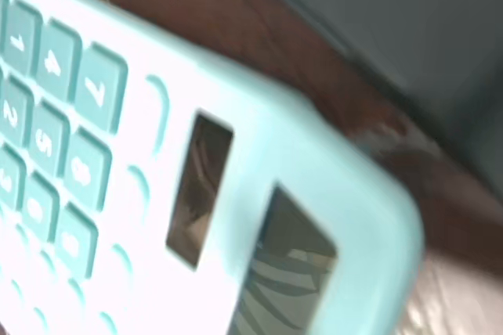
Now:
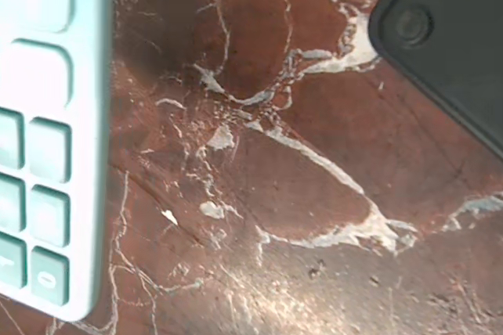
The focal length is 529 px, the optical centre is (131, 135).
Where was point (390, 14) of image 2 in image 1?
out of view
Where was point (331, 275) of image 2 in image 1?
hidden
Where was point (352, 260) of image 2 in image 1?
hidden
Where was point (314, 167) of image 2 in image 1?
hidden
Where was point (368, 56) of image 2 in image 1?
out of view
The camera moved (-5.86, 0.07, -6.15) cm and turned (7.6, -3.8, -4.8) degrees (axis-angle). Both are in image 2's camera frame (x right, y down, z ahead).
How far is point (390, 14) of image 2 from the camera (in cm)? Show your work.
In image 1: out of view, so can't triangulate
Estimated depth ≈ 17.5 cm
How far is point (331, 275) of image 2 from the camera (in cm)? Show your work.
In image 1: hidden, so can't triangulate
Estimated depth ≈ 20.8 cm
